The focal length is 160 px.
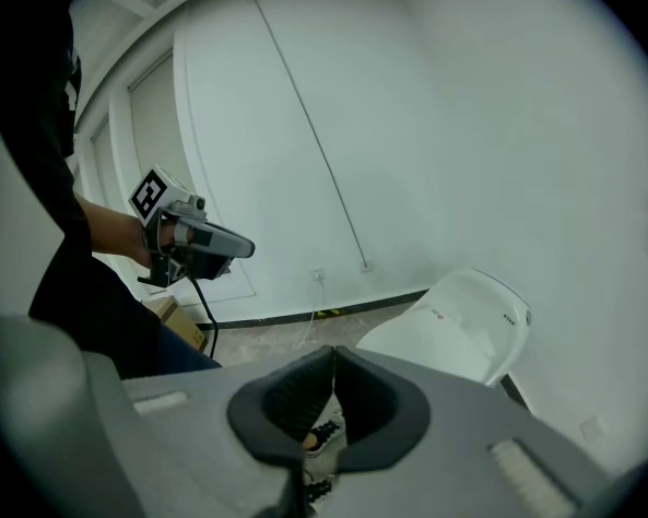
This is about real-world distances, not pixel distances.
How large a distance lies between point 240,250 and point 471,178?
1367mm

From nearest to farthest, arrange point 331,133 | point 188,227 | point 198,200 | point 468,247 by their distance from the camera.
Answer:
point 188,227, point 198,200, point 331,133, point 468,247

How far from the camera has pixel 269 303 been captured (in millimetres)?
1271

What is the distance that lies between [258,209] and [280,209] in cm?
14.1

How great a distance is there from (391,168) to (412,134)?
253 millimetres

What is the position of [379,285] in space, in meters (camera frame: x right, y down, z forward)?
(0.417, 0.200, 1.185)

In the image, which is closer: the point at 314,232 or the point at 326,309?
the point at 314,232

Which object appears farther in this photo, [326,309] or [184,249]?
[326,309]

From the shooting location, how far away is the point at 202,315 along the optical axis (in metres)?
1.37

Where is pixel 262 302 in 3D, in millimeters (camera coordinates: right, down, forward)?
(-495, 344, 1269)

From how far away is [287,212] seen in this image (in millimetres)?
989

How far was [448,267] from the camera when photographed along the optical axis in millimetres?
1064

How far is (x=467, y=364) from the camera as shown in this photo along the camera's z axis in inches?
13.87

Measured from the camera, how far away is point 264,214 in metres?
1.00

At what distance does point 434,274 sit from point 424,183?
69.9 centimetres

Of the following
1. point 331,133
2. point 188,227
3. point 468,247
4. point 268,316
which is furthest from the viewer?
point 268,316

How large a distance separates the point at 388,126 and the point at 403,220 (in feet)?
1.90

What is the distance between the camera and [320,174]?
897 mm

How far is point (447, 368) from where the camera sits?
1.237ft

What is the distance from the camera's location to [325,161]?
0.87 meters

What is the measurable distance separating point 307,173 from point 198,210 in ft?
2.63

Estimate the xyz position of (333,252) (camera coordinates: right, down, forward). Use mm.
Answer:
(65, -40, 1088)

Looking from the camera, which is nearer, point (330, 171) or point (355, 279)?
point (330, 171)
